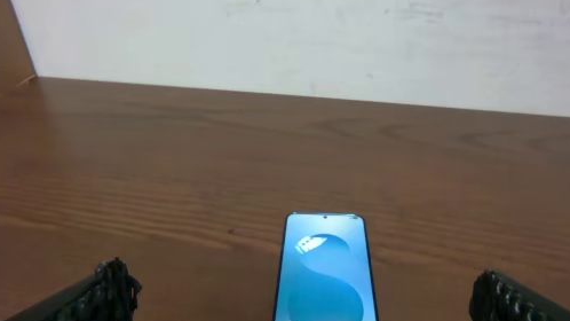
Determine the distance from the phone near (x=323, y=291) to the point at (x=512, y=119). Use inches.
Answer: 17.8
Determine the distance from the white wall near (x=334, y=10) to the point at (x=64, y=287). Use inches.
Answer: 18.6
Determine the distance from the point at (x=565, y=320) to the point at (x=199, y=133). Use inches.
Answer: 18.6
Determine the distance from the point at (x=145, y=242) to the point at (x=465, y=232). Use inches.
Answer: 11.6
